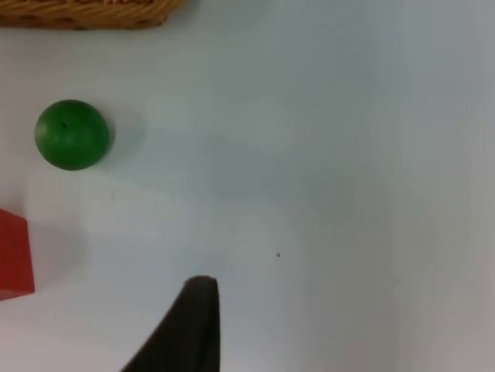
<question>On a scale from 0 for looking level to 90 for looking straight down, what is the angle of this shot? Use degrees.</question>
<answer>76</answer>
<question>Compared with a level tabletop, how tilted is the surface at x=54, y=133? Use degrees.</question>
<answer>18</answer>
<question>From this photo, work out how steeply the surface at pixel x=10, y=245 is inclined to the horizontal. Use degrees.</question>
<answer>90</answer>
